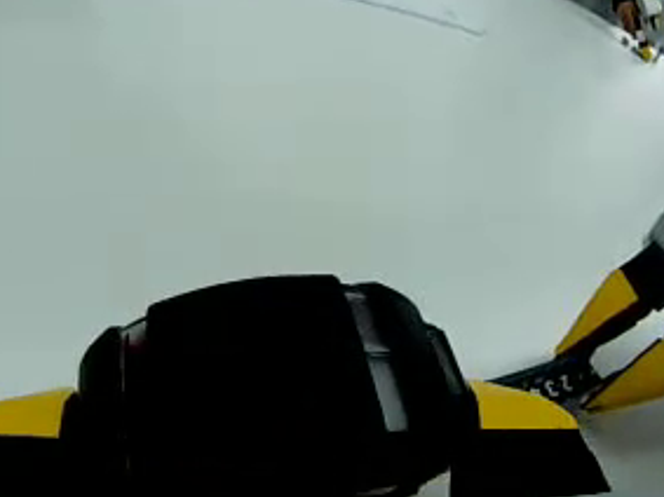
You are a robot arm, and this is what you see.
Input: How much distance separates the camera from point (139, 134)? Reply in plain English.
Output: The distance from the camera to point (139, 134) is 0.224 m.
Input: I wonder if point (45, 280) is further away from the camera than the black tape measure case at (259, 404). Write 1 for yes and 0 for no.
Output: 1
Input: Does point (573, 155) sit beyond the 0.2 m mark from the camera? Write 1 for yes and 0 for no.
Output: 1
